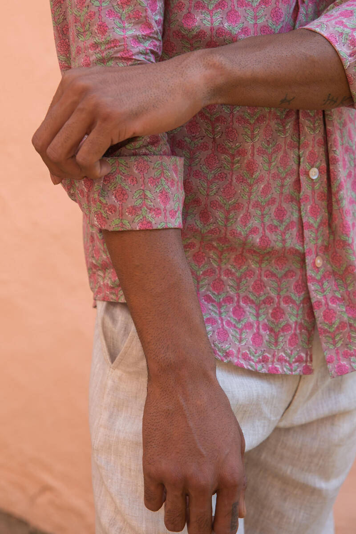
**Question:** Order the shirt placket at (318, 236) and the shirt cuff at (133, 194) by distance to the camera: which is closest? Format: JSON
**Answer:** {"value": "shirt cuff"}

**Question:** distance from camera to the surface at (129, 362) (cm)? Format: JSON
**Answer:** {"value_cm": 84.6}

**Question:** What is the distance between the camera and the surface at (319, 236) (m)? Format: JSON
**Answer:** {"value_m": 0.873}

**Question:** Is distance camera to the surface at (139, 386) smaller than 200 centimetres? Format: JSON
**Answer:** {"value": true}

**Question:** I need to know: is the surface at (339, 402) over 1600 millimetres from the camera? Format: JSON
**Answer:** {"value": false}

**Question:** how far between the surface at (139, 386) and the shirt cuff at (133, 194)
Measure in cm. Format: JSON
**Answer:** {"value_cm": 21.3}

